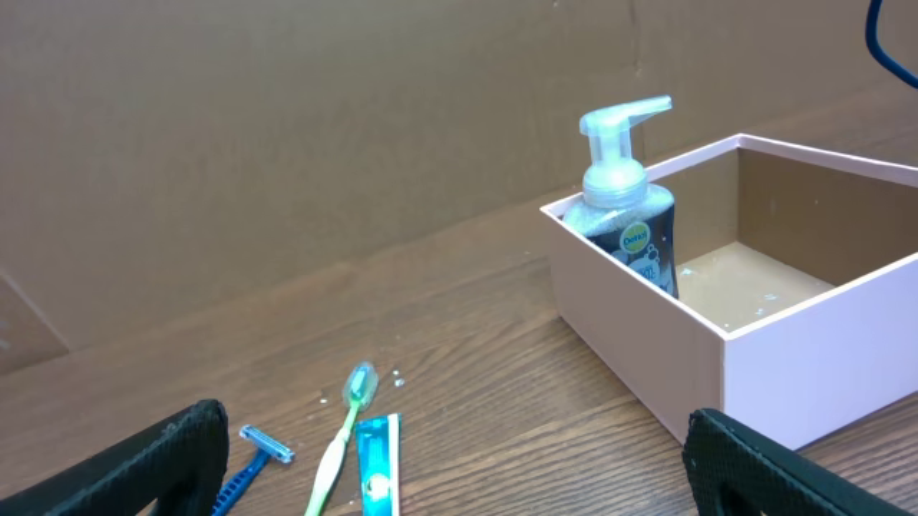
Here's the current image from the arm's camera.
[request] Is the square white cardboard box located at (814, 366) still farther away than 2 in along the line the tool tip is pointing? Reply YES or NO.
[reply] YES.
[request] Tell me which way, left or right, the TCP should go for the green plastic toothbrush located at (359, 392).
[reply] Left.
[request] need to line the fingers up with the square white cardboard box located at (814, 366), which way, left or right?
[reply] Right.
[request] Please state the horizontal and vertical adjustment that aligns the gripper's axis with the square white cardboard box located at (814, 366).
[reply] Right: 6.6 in and down: 2.8 in.
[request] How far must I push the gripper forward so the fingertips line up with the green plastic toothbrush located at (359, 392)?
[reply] About 8.4 in.
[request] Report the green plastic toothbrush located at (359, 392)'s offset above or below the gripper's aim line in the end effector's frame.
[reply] Down: 7.3 in.
